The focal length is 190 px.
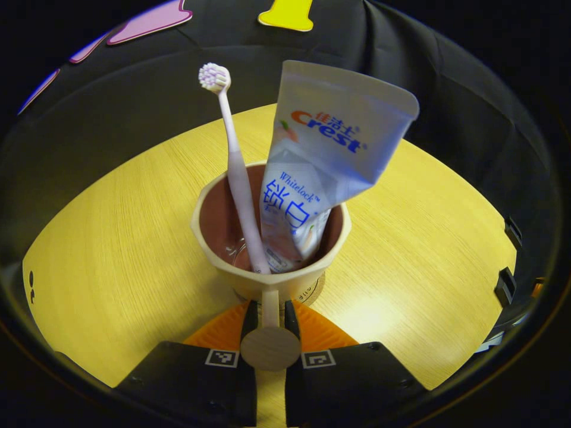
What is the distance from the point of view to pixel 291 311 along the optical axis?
0.108 meters

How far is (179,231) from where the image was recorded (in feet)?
0.627

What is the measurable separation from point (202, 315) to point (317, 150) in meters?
0.174

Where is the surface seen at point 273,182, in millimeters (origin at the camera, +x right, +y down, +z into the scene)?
(-5, -16, 80)

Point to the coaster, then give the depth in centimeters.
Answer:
[312, 292], 15.9 centimeters

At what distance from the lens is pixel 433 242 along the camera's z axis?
192 mm

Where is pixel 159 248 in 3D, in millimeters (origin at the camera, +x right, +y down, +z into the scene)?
(-139, 43, 174)

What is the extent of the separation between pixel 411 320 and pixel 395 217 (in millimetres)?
144

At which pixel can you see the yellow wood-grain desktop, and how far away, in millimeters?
[119,249], 167 millimeters

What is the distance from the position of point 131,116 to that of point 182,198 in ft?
0.769

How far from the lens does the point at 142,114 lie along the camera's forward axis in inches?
9.09

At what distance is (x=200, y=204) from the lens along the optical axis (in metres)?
0.092

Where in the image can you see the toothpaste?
(321, 160)

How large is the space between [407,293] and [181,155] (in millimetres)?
395

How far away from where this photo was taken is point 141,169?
260 mm

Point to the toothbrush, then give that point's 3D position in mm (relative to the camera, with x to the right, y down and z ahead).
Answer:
(237, 172), at (-27, -27, 104)

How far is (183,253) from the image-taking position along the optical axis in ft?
0.573

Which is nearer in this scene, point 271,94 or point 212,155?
point 212,155

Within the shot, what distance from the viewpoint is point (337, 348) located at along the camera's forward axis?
0.063 meters

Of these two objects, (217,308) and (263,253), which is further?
(217,308)

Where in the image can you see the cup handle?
[270, 309]

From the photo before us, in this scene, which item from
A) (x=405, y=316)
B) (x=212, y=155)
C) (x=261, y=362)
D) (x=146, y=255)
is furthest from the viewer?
(x=212, y=155)
